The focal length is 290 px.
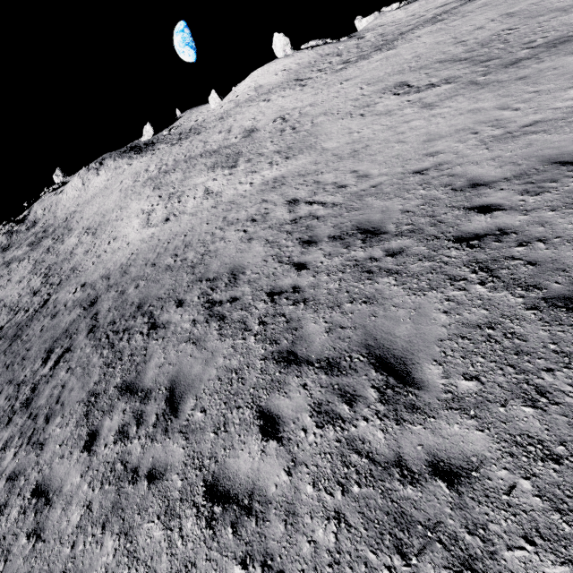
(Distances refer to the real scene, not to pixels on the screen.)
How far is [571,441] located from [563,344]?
1.15 m

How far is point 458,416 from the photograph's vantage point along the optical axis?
3184mm

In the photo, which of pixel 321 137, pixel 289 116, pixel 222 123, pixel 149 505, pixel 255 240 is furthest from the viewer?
pixel 222 123

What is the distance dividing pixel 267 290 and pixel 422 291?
363 centimetres

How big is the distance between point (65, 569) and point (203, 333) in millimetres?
4204

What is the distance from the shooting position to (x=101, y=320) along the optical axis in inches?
424

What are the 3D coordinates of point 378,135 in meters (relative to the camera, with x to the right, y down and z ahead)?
(4.01, -6.59, 12.51)

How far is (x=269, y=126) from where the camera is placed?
928 inches

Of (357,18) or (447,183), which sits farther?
(357,18)

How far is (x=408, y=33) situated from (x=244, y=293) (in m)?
29.0

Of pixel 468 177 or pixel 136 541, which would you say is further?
pixel 468 177

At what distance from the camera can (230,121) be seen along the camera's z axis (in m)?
33.8

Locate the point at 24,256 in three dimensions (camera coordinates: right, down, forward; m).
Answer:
(-27.51, -3.15, 30.09)

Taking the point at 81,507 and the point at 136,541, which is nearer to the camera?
the point at 136,541

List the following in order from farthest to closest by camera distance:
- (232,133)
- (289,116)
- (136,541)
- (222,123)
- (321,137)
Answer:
(222,123)
(232,133)
(289,116)
(321,137)
(136,541)

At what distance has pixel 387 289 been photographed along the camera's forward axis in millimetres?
5273

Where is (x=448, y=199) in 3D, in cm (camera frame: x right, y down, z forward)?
(379, -205, 671)

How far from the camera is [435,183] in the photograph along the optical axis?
24.8 feet

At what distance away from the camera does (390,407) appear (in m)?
3.59

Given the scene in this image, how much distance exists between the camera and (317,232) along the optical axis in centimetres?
850

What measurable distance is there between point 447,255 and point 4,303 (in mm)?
27754

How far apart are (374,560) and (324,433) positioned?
4.23 ft

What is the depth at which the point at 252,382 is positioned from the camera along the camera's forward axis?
5.00 metres
